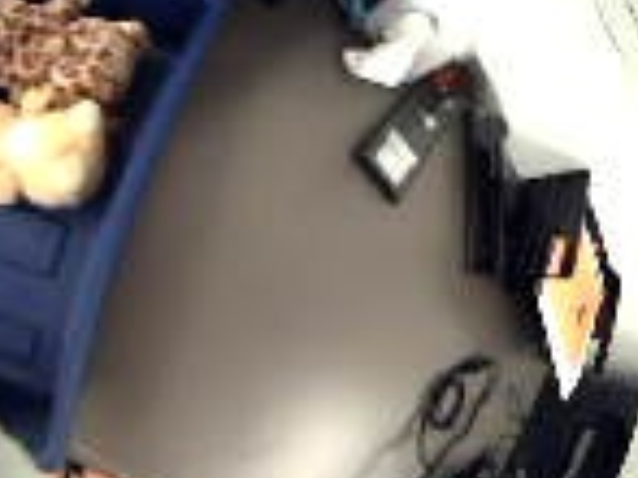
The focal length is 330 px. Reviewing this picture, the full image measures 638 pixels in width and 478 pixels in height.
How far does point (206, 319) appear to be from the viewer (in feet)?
0.967

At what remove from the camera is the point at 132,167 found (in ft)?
0.580

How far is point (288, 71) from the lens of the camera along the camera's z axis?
1.185 feet

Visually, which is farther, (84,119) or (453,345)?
(453,345)

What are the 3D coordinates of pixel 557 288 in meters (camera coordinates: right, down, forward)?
(0.385, 0.078, 0.460)

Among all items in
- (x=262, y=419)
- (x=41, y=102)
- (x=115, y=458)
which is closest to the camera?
(x=41, y=102)

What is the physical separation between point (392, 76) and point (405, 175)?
0.427 ft

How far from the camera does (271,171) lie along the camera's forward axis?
0.340m

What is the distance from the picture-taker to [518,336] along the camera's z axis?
22.62 inches

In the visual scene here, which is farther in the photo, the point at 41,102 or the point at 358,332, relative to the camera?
the point at 358,332

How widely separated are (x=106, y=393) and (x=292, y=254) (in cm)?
23.0

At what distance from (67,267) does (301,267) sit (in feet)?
0.746

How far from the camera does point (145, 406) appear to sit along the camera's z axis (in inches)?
10.13

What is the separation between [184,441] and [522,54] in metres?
0.667

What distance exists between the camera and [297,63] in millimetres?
368

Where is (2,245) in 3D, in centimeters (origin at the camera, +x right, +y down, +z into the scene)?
(-25.8, 0.5, 19.4)

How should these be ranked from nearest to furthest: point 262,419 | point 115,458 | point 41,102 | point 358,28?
point 41,102 → point 115,458 → point 262,419 → point 358,28

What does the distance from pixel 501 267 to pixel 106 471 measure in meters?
0.548

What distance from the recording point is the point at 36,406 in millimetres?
187

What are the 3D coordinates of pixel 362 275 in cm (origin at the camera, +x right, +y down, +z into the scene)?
(5.2, 4.4, 39.0)

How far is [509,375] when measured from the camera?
55.9 centimetres

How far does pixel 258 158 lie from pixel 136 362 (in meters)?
0.235

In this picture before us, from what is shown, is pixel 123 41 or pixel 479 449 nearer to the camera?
pixel 123 41
